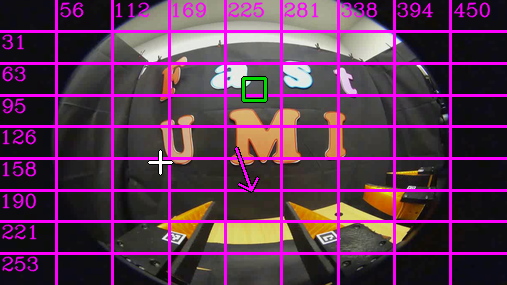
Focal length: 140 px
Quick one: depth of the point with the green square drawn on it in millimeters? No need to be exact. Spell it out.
Six hundred ninety millimetres.

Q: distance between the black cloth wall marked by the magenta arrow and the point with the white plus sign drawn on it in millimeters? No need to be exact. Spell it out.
Six hundred three millimetres.

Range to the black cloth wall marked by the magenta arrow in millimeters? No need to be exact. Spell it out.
Seven hundred millimetres.

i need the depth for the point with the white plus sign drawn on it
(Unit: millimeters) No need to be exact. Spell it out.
Six hundred ninety-six millimetres.

